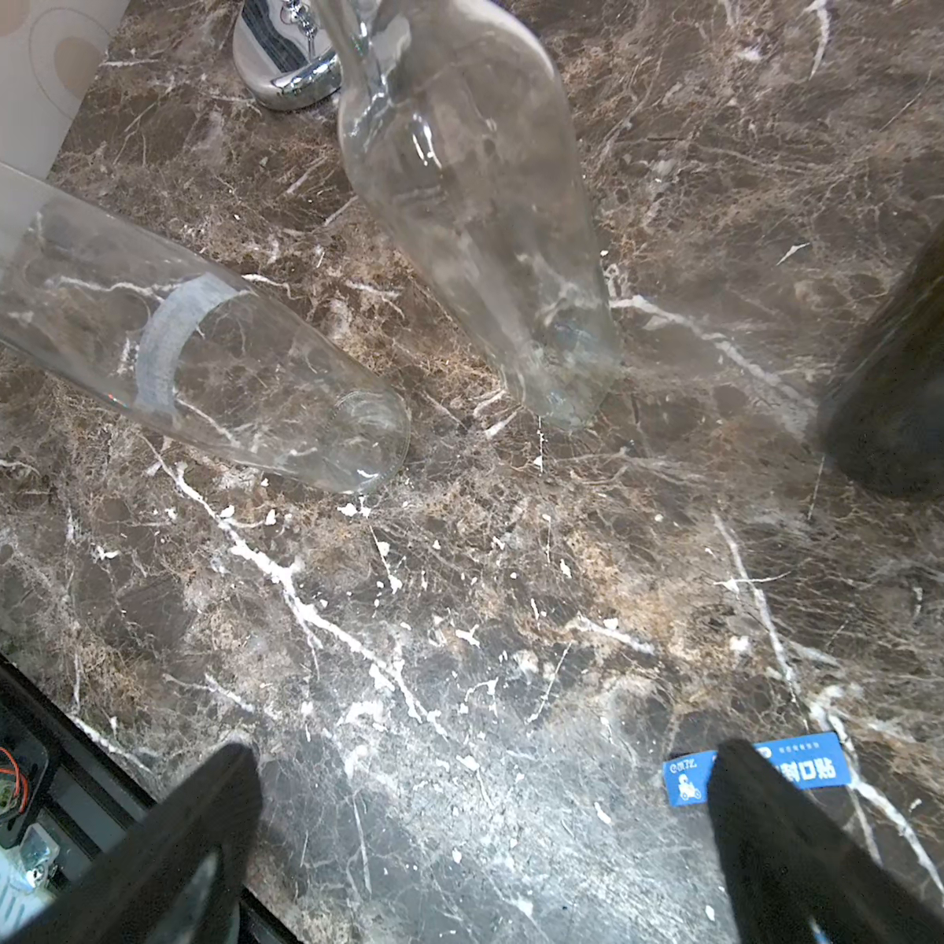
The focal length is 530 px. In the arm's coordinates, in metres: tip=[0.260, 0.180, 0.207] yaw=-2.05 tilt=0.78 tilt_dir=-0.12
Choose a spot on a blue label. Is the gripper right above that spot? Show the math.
Blue label: pixel (809, 758)
Going straight down, the gripper lands at: (612, 671)
Offset right in the picture ~ 0.086 m
Offset up in the picture ~ -0.033 m
Picture right, in the arm's axes = (cos(yaw), sin(yaw)) = (cos(-2.05), sin(-2.05)) = (-0.461, -0.887)
Picture up, in the arm's axes = (-sin(yaw), cos(yaw)) = (0.887, -0.461)
Move = offset right * picture right + offset up * picture up = 0.086 * (-0.461, -0.887) + (-0.033) * (0.887, -0.461) = (-0.069, -0.061) m
Goal = tip + move = (0.260, 0.180) + (-0.069, -0.061) = (0.191, 0.119) m
Distance to move = sqrt((-0.069)**2 + (-0.061)**2) = 0.092 m
Lined up (within 0.02 m)? 0.092 >= 0.02, so no
